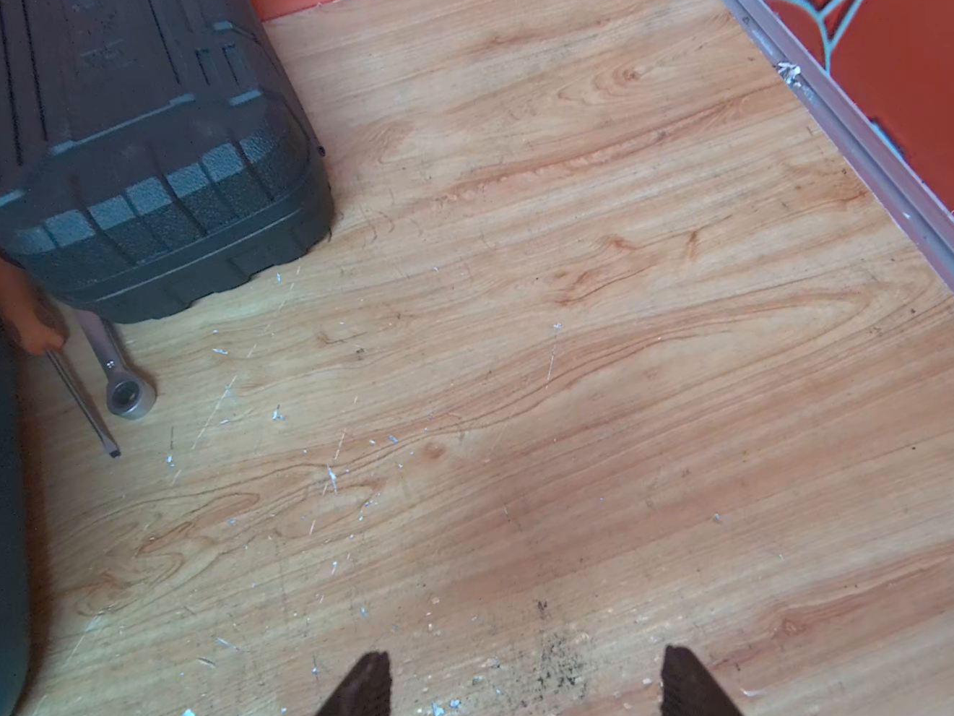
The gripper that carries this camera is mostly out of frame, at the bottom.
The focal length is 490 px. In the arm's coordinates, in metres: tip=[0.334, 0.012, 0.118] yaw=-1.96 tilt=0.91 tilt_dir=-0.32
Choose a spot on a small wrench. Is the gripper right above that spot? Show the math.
Small wrench: pixel (122, 383)
Spot straight below the gripper: (552, 665)
Gap right in the image: about -0.208 m
Gap up in the image: about 0.112 m
Image right, in the arm's axes = (cos(yaw), sin(yaw)) = (cos(-1.96), sin(-1.96)) = (-0.379, -0.925)
Image up, in the arm's axes = (-sin(yaw), cos(yaw)) = (0.925, -0.379)
Move = gap right * image right + gap up * image up = -0.208 * (-0.379, -0.925) + 0.112 * (0.925, -0.379) = (0.182, 0.150) m
Goal = tip + move = (0.334, 0.012) + (0.182, 0.150) = (0.516, 0.162) m
Distance to move = sqrt(0.182^2 + 0.150^2) = 0.236 m
Lined up (within 0.02 m)? 0.236 >= 0.02, so no
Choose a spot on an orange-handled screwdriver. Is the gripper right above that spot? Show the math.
Orange-handled screwdriver: pixel (10, 292)
Spot straight below the gripper: (552, 665)
Gap right in the image: about -0.278 m
Gap up in the image: about 0.157 m
Image right, in the arm's axes = (cos(yaw), sin(yaw)) = (cos(-1.96), sin(-1.96)) = (-0.379, -0.925)
Image up, in the arm's axes = (-sin(yaw), cos(yaw)) = (0.925, -0.379)
Move = gap right * image right + gap up * image up = -0.278 * (-0.379, -0.925) + 0.157 * (0.925, -0.379) = (0.251, 0.198) m
Goal = tip + move = (0.334, 0.012) + (0.251, 0.198) = (0.585, 0.210) m
Distance to move = sqrt(0.251^2 + 0.198^2) = 0.320 m
Lined up (within 0.02 m)? 0.320 >= 0.02, so no
